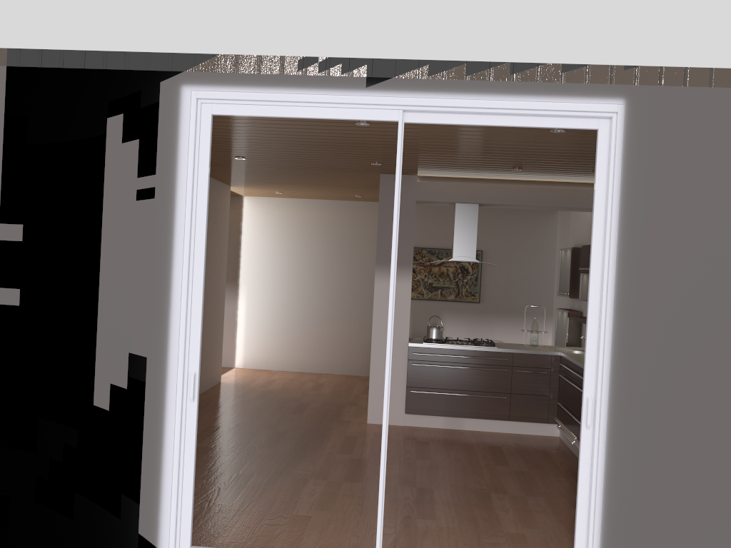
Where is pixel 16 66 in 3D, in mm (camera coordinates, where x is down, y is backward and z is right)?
(-1153, -3519, -1939)

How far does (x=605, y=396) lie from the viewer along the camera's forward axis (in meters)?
3.30

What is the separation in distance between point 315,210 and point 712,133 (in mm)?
7078

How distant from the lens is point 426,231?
31.9ft

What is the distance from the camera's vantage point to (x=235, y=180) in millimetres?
8005

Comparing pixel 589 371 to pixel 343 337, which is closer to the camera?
pixel 589 371

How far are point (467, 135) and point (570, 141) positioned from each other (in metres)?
0.77

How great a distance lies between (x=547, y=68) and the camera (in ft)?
10.8

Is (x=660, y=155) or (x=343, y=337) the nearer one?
(x=660, y=155)

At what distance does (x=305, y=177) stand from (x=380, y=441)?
3.14 metres

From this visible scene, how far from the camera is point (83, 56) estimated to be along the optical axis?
3.49 m

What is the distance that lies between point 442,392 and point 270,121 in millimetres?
3500

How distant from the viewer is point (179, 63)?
3447 millimetres

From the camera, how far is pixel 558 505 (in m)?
4.68

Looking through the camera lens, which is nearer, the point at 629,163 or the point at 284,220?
the point at 629,163

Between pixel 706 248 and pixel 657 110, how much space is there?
2.48 feet

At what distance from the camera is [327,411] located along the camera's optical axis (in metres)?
7.31

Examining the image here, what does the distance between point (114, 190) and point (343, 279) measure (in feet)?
21.1

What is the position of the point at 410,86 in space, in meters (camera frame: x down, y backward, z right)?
(-0.99, -3.36, 0.24)

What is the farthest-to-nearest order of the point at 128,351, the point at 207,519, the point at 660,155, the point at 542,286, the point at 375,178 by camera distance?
the point at 542,286
the point at 375,178
the point at 207,519
the point at 128,351
the point at 660,155

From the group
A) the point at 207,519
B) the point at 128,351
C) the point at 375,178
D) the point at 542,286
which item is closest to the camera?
the point at 128,351

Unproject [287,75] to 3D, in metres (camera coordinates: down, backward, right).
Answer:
(-1.07, -3.41, -0.42)

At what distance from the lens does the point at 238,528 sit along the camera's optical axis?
157 inches
